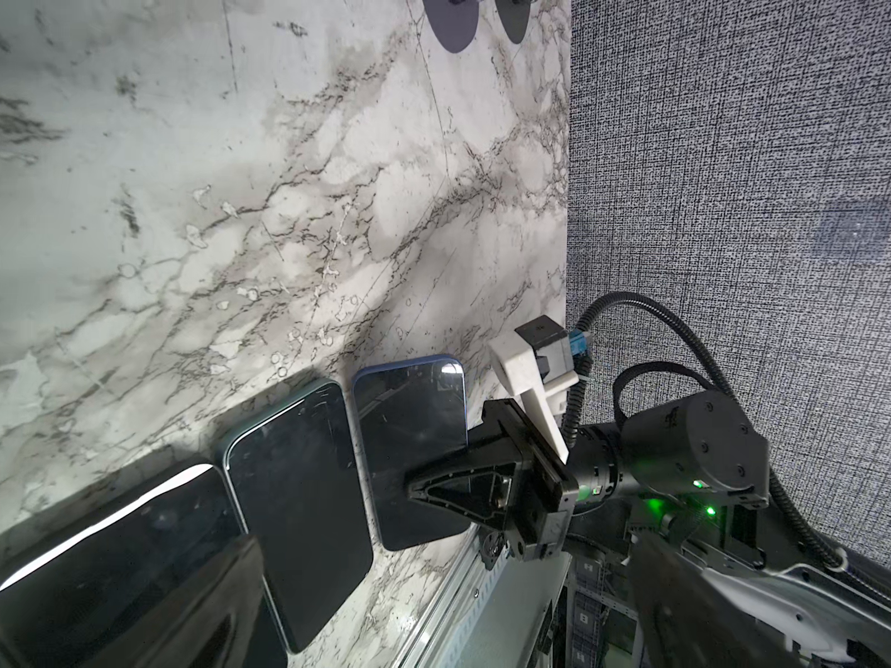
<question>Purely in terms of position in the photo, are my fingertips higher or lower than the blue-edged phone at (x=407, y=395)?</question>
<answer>lower</answer>
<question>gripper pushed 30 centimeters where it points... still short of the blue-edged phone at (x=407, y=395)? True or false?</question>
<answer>false</answer>
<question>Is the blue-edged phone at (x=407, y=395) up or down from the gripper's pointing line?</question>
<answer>down</answer>
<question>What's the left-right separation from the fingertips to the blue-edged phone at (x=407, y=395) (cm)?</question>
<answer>left by 2</answer>
